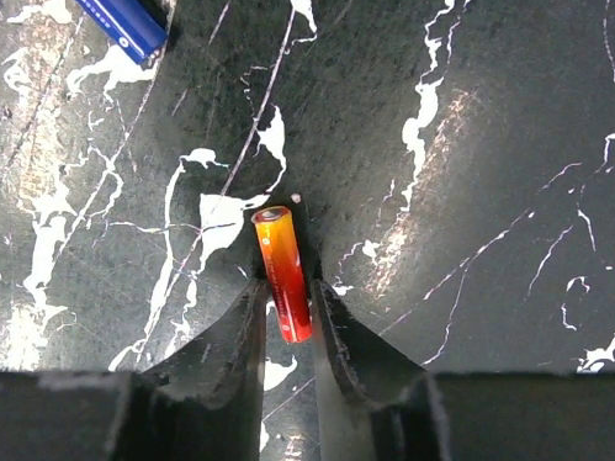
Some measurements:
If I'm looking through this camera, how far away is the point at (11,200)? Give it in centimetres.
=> I'd estimate 13.2 cm.
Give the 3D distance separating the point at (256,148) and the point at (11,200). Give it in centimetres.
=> Straight line: 7.0 cm.
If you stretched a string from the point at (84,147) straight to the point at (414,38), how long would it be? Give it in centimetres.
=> My estimate is 9.0 cm.
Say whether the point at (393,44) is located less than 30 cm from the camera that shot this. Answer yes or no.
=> yes
